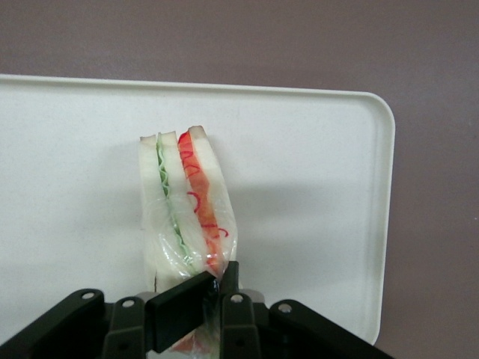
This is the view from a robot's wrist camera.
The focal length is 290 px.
A grasp on the sandwich located at (187, 203) requires a jaw opening of about 0.049 m.
Looking through the camera, the sandwich located at (187, 203) is about 0.160 m away.
The depth of the cream tray located at (314, 187) is 0.267 m.
